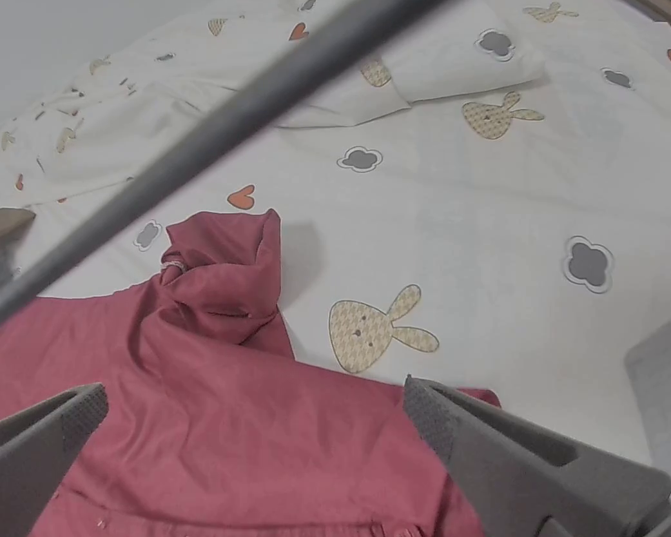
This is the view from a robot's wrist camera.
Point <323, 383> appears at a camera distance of 23.0 centimetres.
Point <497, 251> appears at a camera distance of 27.2 centimetres.
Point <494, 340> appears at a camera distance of 24.3 centimetres.
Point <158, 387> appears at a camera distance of 26.7 centimetres.
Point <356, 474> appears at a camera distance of 20.9 centimetres.
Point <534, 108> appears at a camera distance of 32.6 centimetres.
